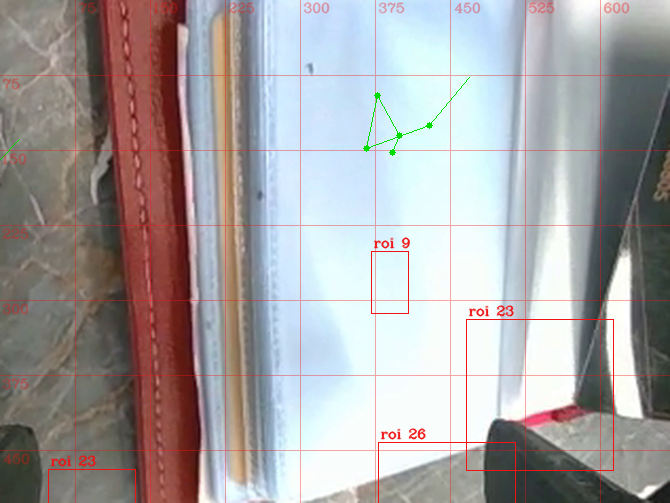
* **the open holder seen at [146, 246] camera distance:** 15 cm
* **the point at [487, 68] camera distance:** 17 cm
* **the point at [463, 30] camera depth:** 17 cm
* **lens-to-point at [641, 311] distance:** 20 cm
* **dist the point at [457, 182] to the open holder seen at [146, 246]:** 6 cm
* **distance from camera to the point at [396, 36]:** 16 cm
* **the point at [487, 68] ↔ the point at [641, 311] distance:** 7 cm
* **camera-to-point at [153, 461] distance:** 16 cm
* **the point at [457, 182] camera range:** 17 cm
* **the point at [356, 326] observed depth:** 17 cm
